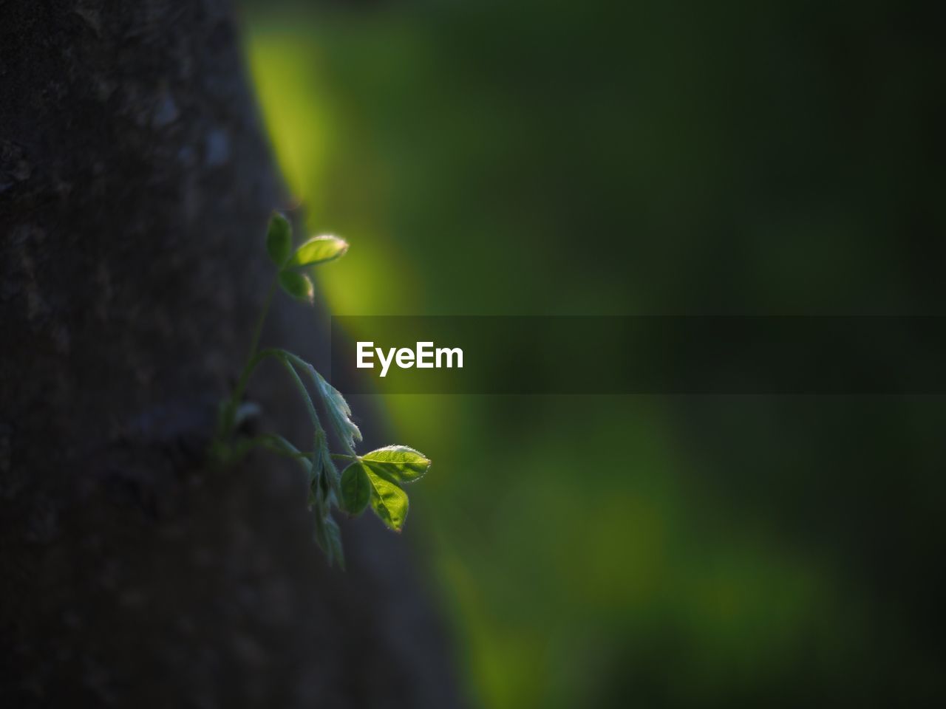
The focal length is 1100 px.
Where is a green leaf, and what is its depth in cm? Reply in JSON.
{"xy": [337, 410], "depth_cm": 19.9}
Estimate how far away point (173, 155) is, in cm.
23.3
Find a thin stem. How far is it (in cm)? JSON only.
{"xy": [242, 390], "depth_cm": 23.8}
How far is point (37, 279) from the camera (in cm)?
21.7
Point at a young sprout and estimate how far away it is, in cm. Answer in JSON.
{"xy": [319, 461], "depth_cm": 20.1}
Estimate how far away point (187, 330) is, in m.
0.249
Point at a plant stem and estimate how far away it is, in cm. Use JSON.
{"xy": [262, 320], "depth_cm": 23.8}
